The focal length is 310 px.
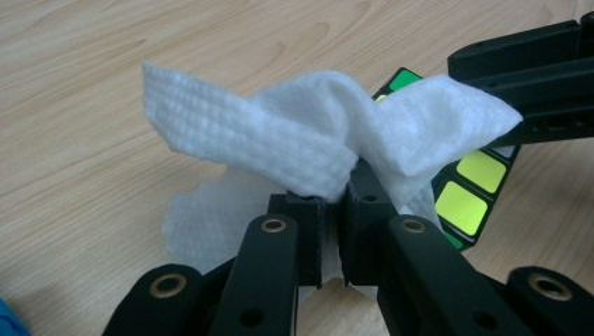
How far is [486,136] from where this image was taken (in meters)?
0.084

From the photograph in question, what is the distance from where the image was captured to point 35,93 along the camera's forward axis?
0.581ft

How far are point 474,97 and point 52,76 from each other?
226 mm

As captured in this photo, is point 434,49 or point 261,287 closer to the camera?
point 261,287

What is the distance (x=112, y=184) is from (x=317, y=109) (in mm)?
125

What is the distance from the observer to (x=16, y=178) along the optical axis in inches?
5.90

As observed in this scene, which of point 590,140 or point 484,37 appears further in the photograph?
point 484,37

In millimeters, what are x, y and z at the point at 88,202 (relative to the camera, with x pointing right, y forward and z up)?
(-101, 146, -16)

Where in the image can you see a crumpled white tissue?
[315, 140]

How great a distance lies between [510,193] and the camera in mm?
167

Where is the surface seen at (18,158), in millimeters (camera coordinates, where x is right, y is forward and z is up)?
(-143, 155, 5)

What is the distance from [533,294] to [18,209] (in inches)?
7.64

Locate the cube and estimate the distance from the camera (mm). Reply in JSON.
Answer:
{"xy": [472, 189], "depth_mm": 108}

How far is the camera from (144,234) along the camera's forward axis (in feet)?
0.461

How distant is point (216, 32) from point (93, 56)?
0.081m

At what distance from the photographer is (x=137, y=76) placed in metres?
0.190

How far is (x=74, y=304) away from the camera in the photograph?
0.124 metres

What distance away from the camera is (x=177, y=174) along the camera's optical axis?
157mm

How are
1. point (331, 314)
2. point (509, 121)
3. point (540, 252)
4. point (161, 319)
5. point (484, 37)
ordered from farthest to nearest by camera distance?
1. point (484, 37)
2. point (540, 252)
3. point (331, 314)
4. point (509, 121)
5. point (161, 319)
